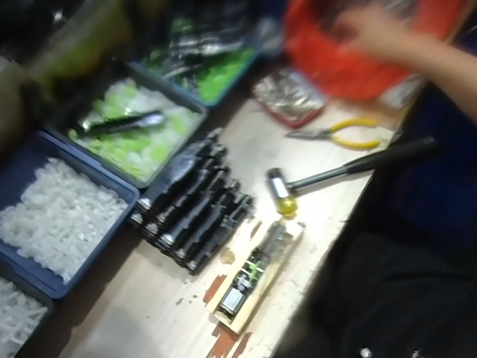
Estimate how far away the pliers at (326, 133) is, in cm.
45.7
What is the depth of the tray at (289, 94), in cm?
48.9
